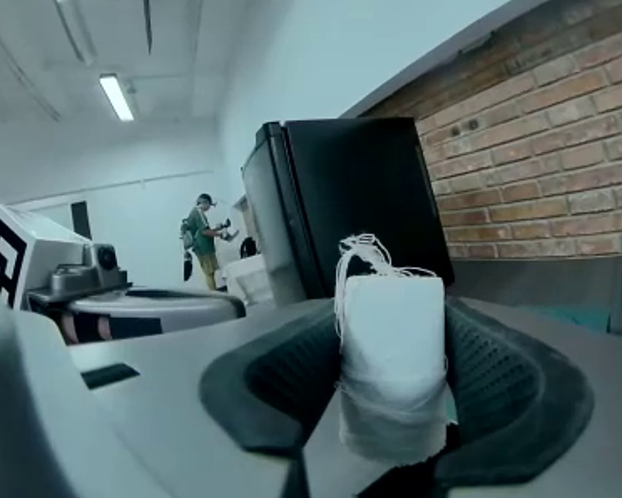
Estimate depth: the white pouch seen at x=392, y=363. Tell me briefly.

Close to 9.1 cm.

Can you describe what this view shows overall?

Two dark, ribbed gripper fingers are around a soft-looking white bundle with loose strings at its top, above a grey surface. Behind it are a black boxy appliance that looks like a small fridge and a brick wall. Further back, a person stands in a pale room with a ceiling light.

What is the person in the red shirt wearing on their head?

The shirt is green; they're wearing a dark cap.

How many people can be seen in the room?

There is one person in view.

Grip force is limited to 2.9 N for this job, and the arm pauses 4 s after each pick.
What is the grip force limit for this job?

2.9 N

